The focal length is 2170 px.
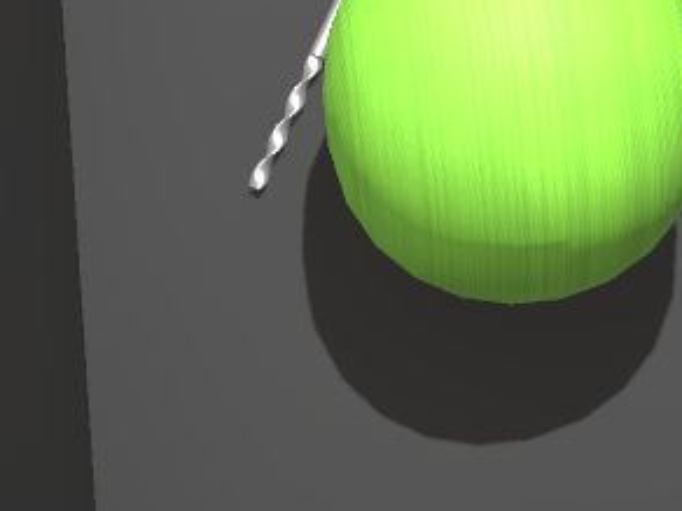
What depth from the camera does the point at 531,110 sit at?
0.41 metres

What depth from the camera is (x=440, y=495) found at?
467mm

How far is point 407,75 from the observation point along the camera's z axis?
0.41 metres

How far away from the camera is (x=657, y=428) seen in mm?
469

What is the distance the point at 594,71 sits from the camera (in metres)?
0.41

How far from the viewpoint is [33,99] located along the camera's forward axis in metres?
0.44

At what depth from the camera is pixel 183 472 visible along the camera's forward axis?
18.50 inches

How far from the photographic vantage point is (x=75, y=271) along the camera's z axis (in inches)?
18.75
